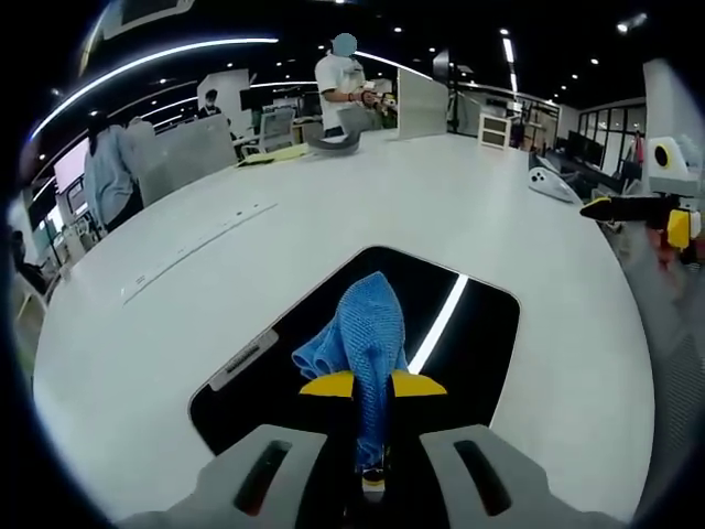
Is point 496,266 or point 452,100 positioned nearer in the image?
point 496,266

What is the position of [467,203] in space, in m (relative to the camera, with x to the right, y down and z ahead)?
(0.166, -0.108, 0.344)

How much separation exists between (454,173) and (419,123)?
766 millimetres

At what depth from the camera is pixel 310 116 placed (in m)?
4.398

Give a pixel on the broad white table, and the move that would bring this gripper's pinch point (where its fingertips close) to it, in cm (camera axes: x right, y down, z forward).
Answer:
[331, 209], offset (-4.8, -13.7, 20.4)

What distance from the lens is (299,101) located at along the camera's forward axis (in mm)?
4350

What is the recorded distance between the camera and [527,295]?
181 mm

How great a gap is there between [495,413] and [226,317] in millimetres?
214

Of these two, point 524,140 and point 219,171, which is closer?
point 219,171

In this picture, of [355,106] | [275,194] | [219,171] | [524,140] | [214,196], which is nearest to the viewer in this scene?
[275,194]

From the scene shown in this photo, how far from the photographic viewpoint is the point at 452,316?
0.539 feet

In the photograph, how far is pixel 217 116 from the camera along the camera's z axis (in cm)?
68.9

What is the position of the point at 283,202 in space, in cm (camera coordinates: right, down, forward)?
(-13.9, -11.4, 36.6)

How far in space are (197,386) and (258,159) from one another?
0.793 meters

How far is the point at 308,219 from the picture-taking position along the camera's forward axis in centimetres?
30.6

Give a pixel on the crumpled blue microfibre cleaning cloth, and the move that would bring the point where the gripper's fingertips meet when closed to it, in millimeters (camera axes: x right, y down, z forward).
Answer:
(364, 325), offset (2, -20, -1)

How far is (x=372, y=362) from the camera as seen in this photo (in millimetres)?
106

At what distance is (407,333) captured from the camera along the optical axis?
0.509 ft

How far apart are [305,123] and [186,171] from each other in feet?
13.156
